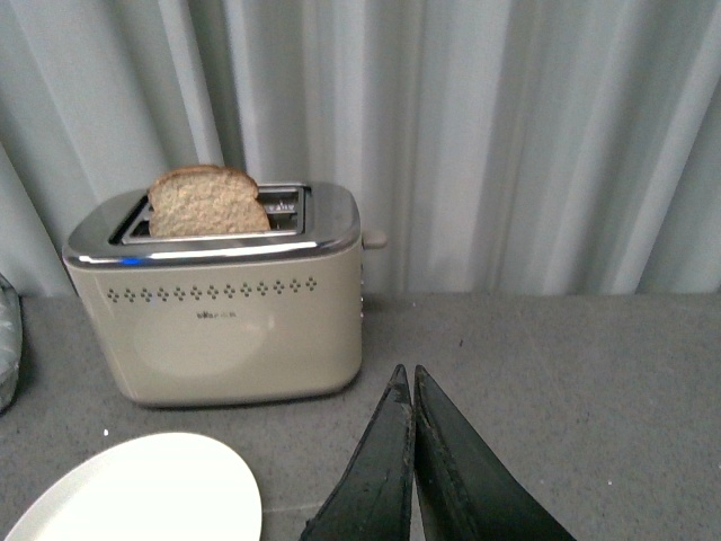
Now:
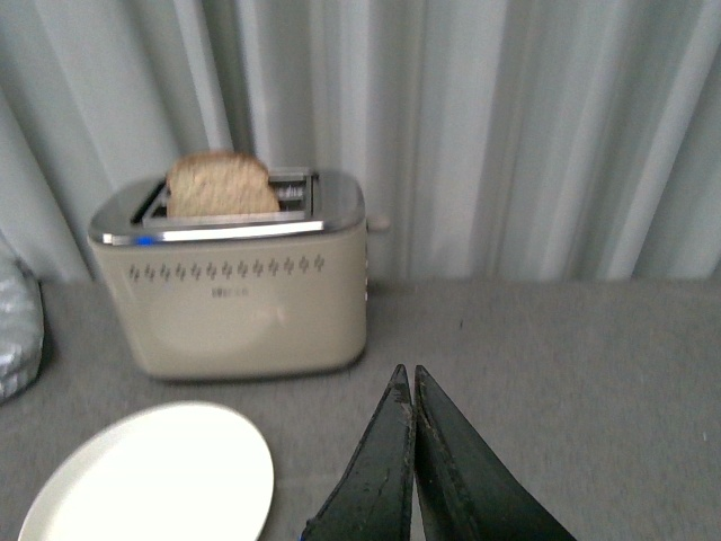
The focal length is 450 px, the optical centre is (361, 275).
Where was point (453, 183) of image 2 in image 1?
[452, 195]
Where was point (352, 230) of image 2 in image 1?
[346, 248]
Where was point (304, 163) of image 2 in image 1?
[296, 177]
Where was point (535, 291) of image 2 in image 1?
[537, 306]
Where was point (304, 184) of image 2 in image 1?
[296, 198]
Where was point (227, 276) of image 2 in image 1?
[213, 297]
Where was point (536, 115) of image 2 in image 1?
[538, 125]
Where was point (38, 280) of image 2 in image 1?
[19, 294]
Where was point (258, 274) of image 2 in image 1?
[247, 295]
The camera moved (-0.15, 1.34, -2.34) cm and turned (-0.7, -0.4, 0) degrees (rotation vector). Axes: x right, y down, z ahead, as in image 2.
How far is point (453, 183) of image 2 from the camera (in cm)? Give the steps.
Match in image 1: (452, 195)
Lens distortion: small
Without the rotation = (452, 195) rotated by (0.7, 0.4, 0) degrees = (455, 189)
Parallax in y = 189 - 183 = 6 px, too small to triangulate
Depth ≈ 58.6 cm
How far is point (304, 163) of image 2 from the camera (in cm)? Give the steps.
Match in image 1: (296, 177)
Lens distortion: small
Without the rotation = (296, 177) rotated by (0.7, 0.4, 0) degrees = (299, 171)
Parallax in y = 171 - 163 = 8 px, too small to triangulate
Depth ≈ 59.7 cm
